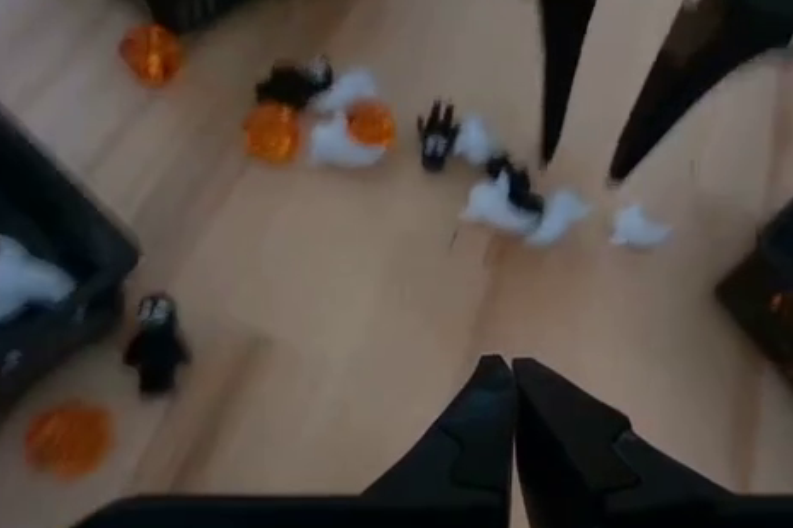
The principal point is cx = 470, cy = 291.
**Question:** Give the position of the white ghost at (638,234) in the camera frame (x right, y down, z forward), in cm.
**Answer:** (8.1, -2.7, 26.6)

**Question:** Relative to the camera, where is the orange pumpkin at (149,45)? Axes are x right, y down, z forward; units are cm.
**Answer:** (-13.6, -10.4, 23.2)

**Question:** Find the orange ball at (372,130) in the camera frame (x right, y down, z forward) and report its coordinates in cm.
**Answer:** (-4.3, -7.1, 24.4)

